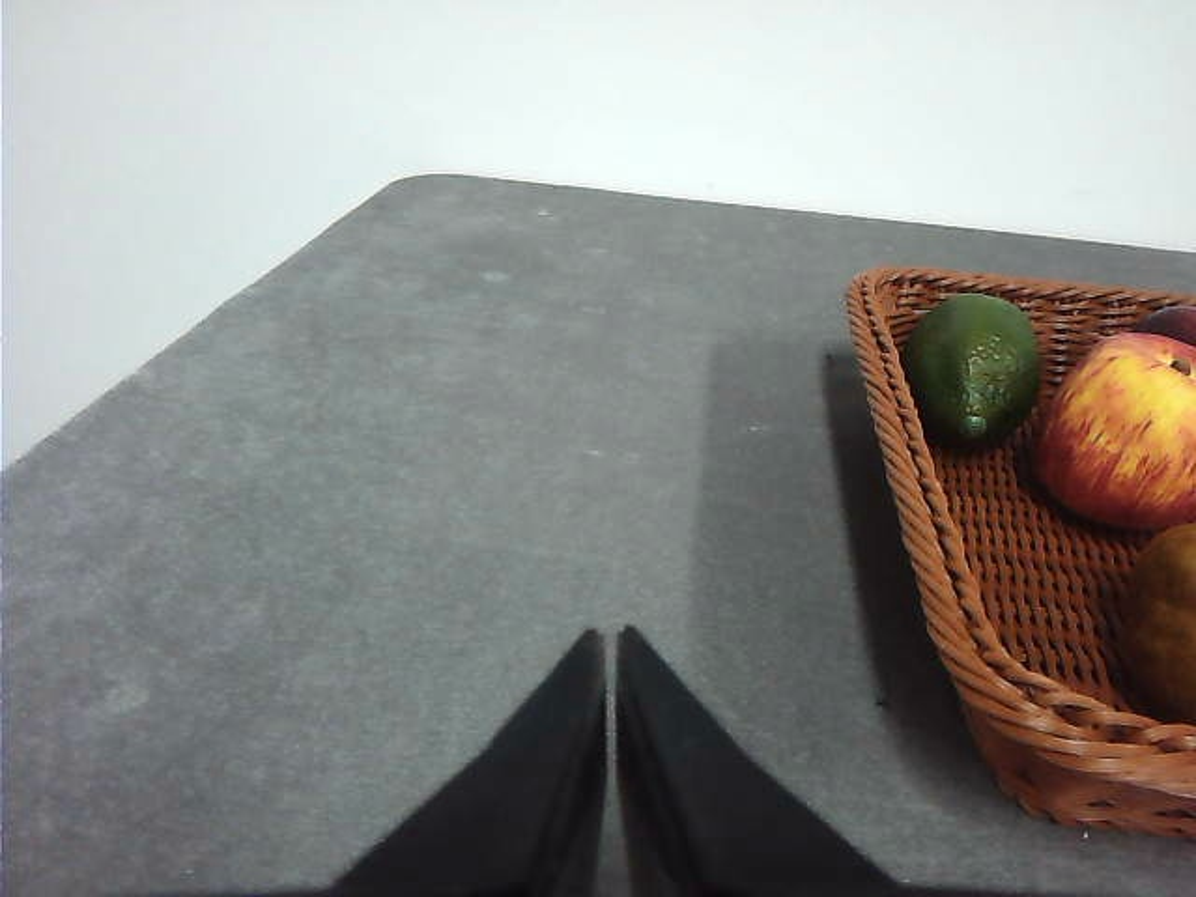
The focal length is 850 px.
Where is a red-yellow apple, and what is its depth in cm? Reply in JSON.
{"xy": [1114, 453], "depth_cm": 30.7}
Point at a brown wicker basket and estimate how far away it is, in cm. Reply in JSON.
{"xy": [1019, 580], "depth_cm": 30.7}
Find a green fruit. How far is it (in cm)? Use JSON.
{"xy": [968, 355], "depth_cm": 35.7}
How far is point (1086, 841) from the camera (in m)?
0.230
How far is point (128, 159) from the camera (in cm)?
72.3
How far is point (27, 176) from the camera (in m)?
0.736
